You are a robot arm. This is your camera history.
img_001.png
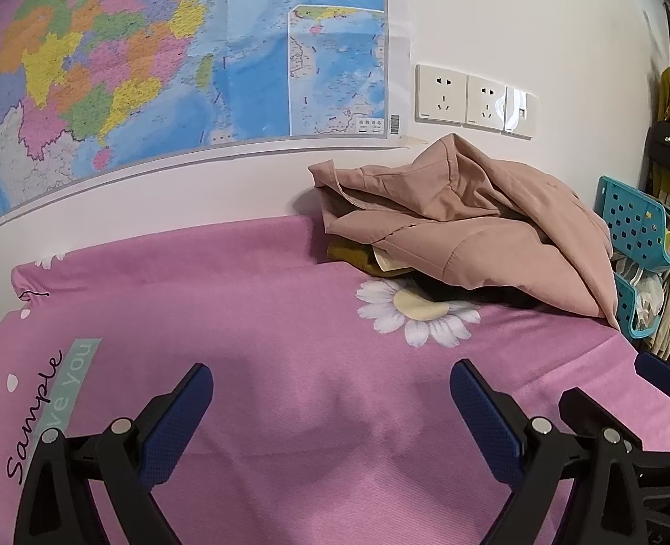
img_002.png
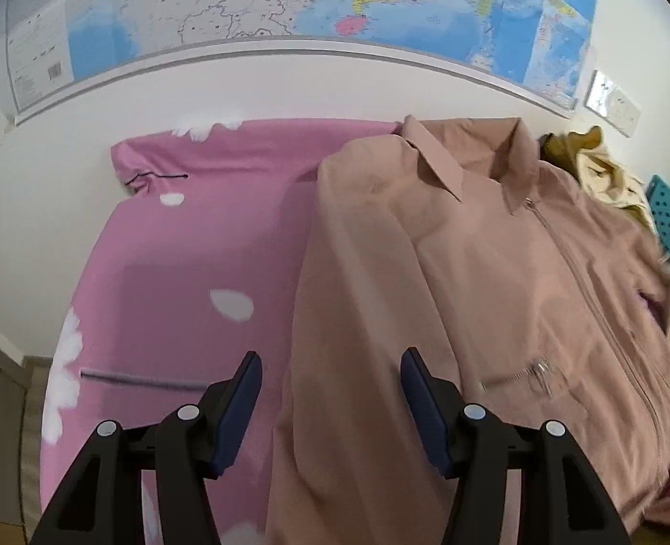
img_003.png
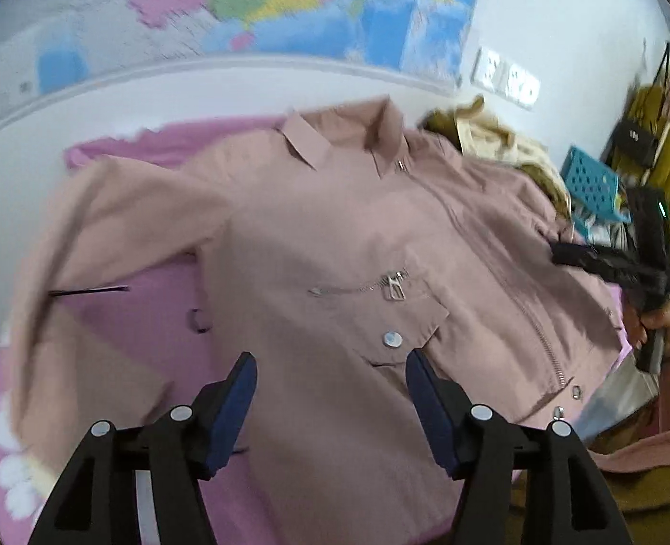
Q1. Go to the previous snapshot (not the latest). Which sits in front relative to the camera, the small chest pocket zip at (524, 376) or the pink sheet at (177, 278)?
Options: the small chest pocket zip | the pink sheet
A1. the small chest pocket zip

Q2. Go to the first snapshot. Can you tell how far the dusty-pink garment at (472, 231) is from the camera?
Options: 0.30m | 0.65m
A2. 0.30m

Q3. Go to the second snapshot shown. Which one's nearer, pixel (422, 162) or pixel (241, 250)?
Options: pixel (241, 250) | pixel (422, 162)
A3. pixel (241, 250)

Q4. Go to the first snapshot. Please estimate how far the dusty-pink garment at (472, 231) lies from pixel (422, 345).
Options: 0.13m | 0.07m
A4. 0.13m

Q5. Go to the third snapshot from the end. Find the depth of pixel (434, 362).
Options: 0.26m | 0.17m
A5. 0.26m

